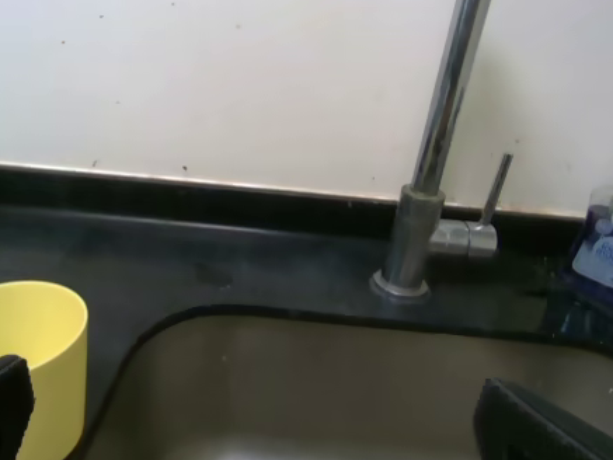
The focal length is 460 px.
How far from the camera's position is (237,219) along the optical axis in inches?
19.44

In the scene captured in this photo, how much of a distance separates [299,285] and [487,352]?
166 millimetres

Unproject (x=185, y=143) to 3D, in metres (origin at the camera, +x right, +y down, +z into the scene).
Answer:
(-0.127, -0.091, 0.473)

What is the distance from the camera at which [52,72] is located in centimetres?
43.4

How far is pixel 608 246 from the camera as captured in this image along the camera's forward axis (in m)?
0.458

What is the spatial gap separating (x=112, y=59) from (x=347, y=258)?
305 mm

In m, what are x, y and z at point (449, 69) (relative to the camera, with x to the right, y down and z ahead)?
(0.107, -0.122, 0.362)

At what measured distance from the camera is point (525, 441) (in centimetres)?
8.5

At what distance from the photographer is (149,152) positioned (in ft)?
1.556

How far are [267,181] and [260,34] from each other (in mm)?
147

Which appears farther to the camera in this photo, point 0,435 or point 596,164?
point 596,164

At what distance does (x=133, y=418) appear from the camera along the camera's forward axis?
311mm

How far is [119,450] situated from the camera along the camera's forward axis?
0.947 ft

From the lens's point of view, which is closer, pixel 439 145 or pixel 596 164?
pixel 439 145

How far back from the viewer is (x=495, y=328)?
0.398 metres

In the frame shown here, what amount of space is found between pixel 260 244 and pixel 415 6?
267 mm

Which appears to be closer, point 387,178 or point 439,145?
point 439,145

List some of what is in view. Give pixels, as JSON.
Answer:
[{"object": "yellow cup", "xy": [0, 348]}]
